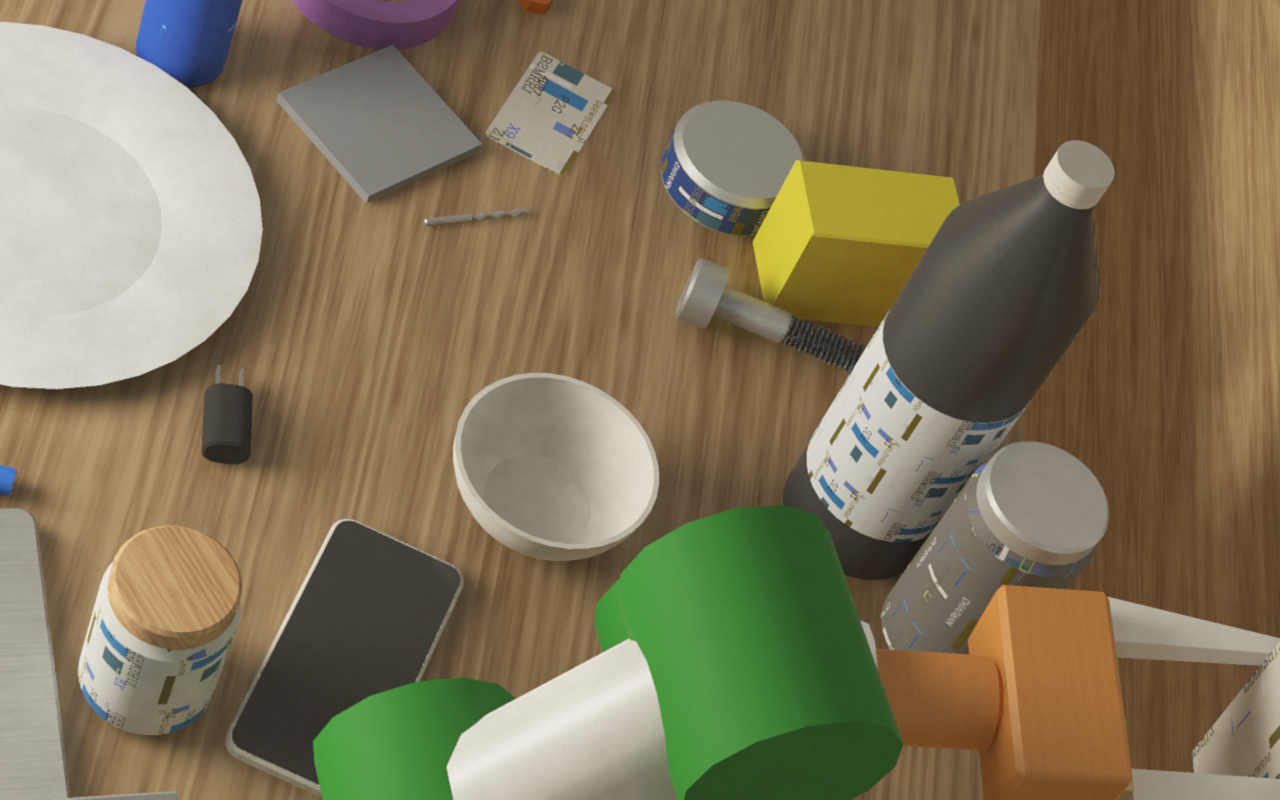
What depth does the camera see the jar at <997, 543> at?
Its depth is about 1.39 m.

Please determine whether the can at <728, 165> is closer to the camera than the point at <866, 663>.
nope

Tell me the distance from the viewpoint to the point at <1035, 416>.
That's 2.11 m.

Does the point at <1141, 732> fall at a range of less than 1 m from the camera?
nope

